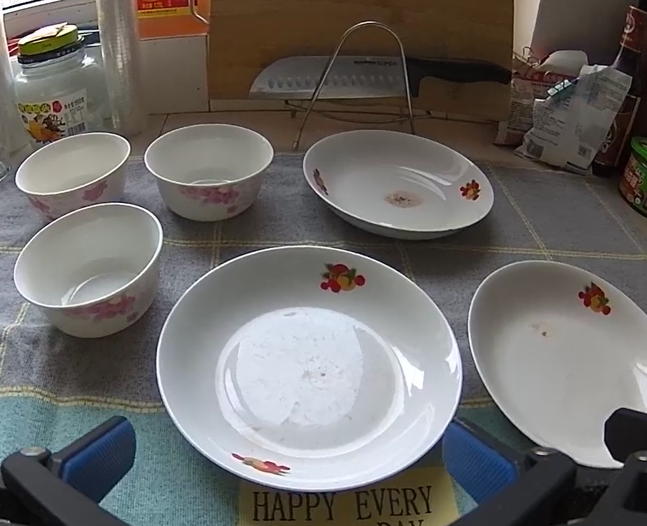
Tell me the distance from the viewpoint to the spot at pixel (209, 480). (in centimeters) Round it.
Around 23 centimeters.
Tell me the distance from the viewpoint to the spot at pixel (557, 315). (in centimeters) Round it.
Around 34 centimeters.
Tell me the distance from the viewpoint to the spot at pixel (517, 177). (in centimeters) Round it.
Around 52 centimeters.
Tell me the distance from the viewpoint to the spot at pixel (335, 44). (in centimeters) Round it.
Around 48 centimeters.
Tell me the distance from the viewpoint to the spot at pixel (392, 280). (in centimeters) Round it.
Around 32 centimeters.
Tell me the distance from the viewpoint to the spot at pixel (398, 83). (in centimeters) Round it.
Around 49 centimeters.
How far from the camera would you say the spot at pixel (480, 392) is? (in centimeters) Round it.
Depth: 29 centimeters.
